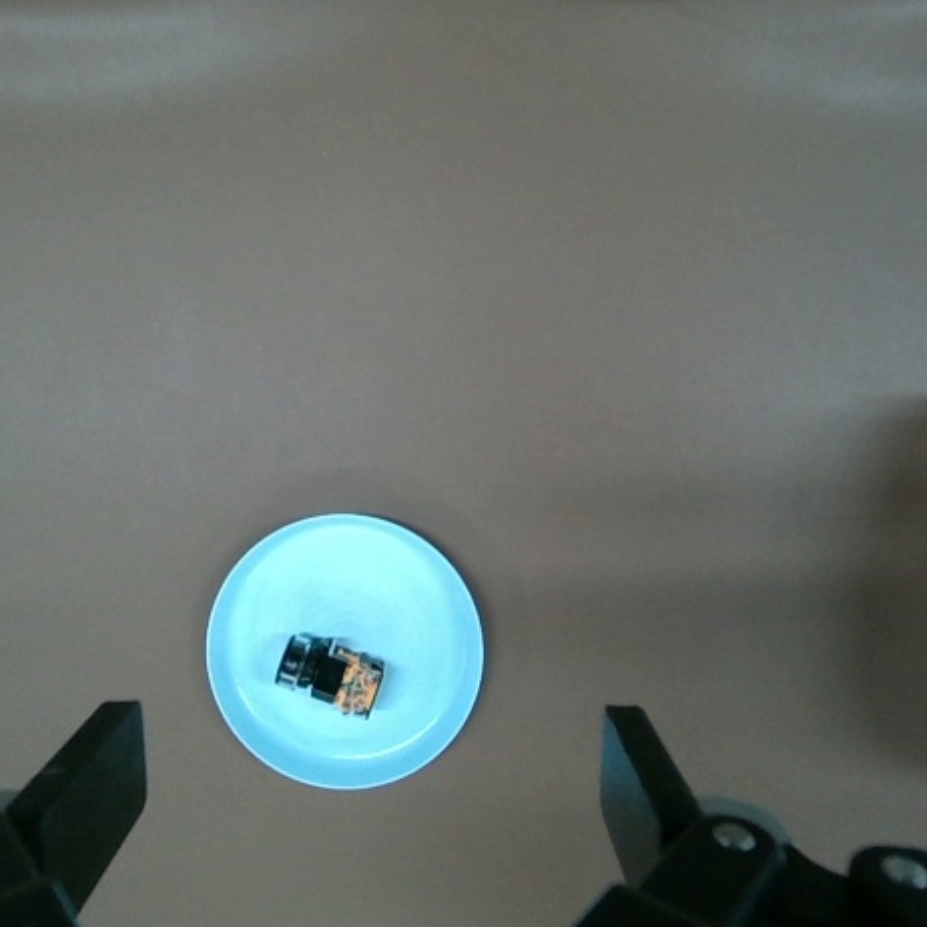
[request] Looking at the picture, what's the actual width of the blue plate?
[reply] I'd put it at 18.5cm.
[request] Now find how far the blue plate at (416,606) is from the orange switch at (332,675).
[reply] They're about 7.2cm apart.
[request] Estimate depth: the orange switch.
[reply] About 50.6cm.
